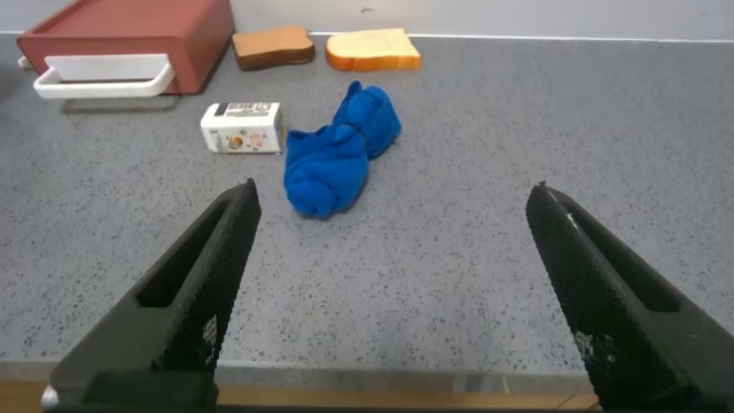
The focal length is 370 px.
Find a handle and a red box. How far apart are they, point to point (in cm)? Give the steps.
Handle: at (110, 68), depth ≈ 45.8 cm
Red box: at (181, 29), depth ≈ 45.9 cm
Gap in the image plane ≈ 10.1 cm
Depth gap = 45.9 − 45.8 = 0.1 cm
Distance = √(gap in the image plane² + depth gap²) = √(10.1² + 0.1²) = 10.1 cm
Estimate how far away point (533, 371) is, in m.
0.247
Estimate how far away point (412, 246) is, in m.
0.320
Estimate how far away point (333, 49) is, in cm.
53.9
